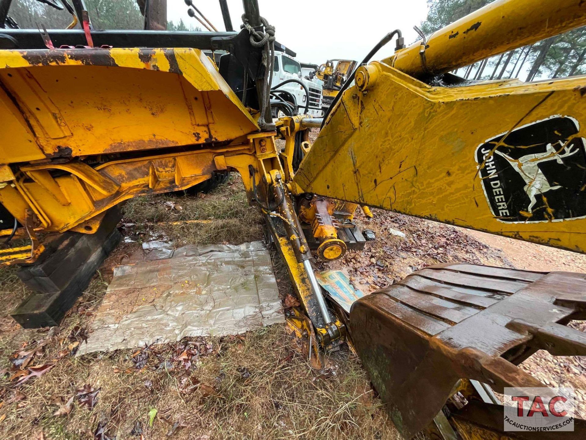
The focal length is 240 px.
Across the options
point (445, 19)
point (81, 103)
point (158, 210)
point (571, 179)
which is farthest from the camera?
point (445, 19)

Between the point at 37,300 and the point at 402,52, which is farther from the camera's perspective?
the point at 37,300

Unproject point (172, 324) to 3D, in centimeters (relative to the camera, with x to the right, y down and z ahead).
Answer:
(-127, 110, 255)

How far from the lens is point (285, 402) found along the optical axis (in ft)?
6.48

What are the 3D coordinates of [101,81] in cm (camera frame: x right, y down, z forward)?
(-145, -105, 182)

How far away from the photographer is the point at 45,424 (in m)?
1.82

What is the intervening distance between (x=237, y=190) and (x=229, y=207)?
100 cm

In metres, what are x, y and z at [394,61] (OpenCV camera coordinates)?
(0.57, -0.89, 1.35)

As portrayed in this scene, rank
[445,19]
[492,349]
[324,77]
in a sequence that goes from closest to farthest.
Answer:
[492,349]
[324,77]
[445,19]

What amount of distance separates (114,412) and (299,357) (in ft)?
4.97

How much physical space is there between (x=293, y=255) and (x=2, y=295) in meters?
3.35

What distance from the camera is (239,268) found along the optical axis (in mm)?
3295

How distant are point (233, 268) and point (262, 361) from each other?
1.37m

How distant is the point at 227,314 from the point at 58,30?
304 cm

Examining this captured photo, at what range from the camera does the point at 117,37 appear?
2.04 metres

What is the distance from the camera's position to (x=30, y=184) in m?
2.19

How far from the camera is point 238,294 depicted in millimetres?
2912

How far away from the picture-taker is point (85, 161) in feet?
7.59

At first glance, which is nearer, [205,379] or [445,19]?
[205,379]

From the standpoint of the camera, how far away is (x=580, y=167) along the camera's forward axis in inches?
28.0

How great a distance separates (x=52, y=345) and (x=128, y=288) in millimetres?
771

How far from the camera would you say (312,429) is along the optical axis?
1.82 m

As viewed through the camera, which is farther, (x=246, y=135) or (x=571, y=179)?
(x=246, y=135)
